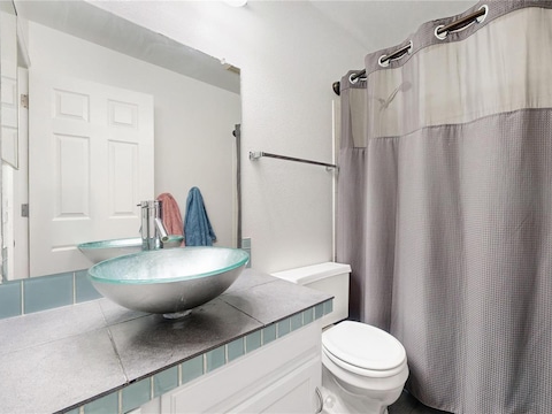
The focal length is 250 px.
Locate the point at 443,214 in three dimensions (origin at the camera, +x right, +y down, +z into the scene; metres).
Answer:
(0.81, 0.04, 1.11)

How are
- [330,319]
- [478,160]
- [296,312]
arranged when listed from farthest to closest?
[330,319]
[478,160]
[296,312]

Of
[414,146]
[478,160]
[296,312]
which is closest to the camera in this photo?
[296,312]

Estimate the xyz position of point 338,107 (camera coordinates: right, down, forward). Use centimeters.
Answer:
(45, -69, 172)

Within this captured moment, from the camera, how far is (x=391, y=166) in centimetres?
138

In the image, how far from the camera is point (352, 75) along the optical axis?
1597 mm

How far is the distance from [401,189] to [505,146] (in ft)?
1.51

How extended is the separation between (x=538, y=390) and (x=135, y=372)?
1.41 meters

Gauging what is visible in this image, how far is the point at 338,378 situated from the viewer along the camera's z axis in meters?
1.07

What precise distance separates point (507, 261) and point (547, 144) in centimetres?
49

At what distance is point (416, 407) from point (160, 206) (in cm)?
160

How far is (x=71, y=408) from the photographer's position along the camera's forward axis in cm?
45

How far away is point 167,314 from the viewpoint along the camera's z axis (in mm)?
757

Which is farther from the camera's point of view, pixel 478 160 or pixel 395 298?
pixel 395 298

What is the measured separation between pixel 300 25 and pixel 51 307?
1.76 metres

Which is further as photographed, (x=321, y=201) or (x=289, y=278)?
(x=321, y=201)

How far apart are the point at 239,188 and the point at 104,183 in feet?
1.71

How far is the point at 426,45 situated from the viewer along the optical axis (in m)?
1.14

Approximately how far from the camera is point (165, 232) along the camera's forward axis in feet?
3.42

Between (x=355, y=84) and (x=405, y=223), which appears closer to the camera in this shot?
(x=405, y=223)

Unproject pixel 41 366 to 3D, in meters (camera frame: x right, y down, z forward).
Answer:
(-0.45, 0.31, 0.57)

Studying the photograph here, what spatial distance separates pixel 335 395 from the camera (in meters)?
1.19

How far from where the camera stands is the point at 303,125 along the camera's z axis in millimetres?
1547
